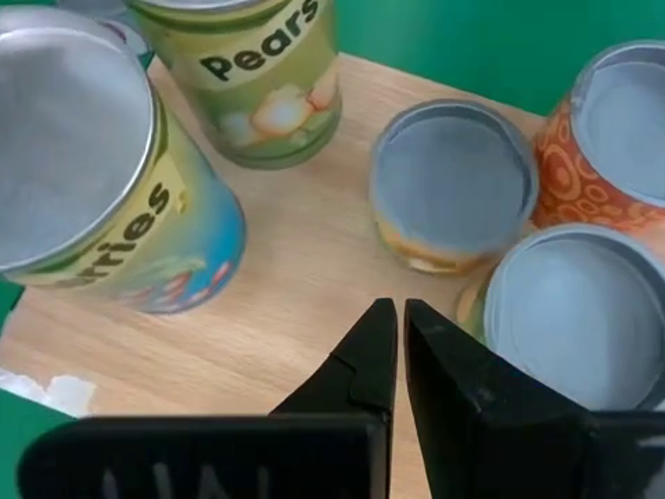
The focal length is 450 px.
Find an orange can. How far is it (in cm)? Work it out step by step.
Position in the image: (651, 132)
Opposite edges: (643, 227), (646, 42)
Span in pixels = √((646 − 643)² + (227 − 42)²) = 185 px
True span ≈ 6.7 cm
Distance = focal length × true span ÷ span in pixels = 450 × 6.7 ÷ 185 = 16.3 cm
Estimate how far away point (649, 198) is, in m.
0.144
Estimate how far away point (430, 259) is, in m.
0.178
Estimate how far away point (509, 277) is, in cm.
14.2
